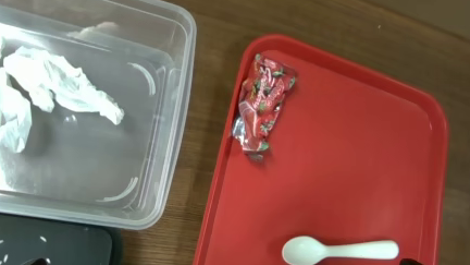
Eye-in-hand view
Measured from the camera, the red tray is 17 inches away.
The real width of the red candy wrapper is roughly 2 inches.
